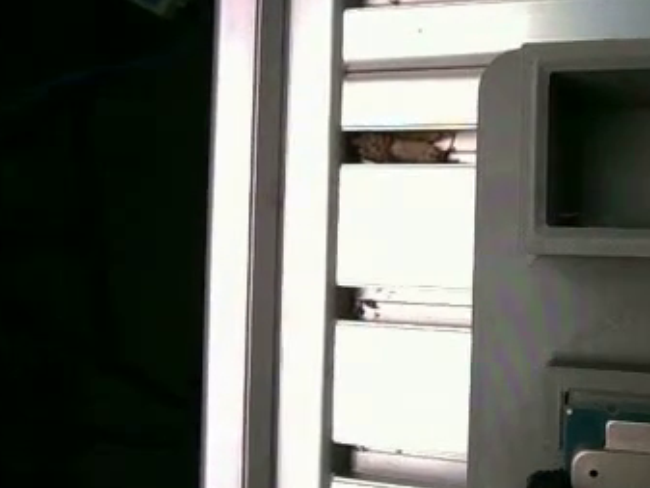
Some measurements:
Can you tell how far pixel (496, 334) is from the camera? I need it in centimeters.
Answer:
approximately 16.2 cm
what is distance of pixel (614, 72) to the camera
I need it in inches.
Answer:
approximately 4.9 in
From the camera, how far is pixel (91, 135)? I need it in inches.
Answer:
approximately 44.2 in
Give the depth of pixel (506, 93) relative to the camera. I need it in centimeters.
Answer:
approximately 15.9 cm
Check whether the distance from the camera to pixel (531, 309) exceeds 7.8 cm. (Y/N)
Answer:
Y
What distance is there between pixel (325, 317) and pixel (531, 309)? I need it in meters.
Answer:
approximately 0.046 m
